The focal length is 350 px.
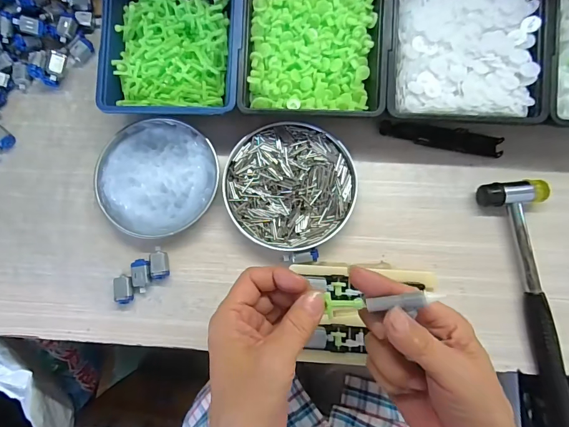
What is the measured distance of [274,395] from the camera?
22.7 centimetres

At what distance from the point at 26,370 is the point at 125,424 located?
0.226 meters

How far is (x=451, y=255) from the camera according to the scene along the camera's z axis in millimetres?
388

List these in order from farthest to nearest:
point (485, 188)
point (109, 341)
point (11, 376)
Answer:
point (11, 376) → point (485, 188) → point (109, 341)

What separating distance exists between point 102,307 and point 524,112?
0.457 metres

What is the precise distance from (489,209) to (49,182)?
476 millimetres

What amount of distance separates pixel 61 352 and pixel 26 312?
0.295 m

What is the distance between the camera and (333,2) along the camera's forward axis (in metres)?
0.367

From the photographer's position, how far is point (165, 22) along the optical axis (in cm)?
37.4

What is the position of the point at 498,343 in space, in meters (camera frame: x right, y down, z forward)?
(0.204, 0.127, 0.380)

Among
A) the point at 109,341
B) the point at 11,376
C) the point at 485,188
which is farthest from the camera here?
the point at 11,376

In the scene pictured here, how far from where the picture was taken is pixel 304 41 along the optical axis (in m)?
0.366

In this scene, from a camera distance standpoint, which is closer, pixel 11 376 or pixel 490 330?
pixel 490 330

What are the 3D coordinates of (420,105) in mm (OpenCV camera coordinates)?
(130, -107, 370)

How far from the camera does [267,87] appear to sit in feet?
1.175

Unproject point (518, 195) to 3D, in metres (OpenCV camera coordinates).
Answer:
(0.229, -0.019, 0.389)

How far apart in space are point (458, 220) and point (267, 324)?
9.35 inches

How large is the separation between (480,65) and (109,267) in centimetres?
42.7

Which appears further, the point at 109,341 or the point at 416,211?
the point at 416,211

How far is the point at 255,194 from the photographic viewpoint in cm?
37.1

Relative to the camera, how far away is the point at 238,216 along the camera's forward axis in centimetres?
36.4

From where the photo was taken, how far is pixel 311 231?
0.367 meters
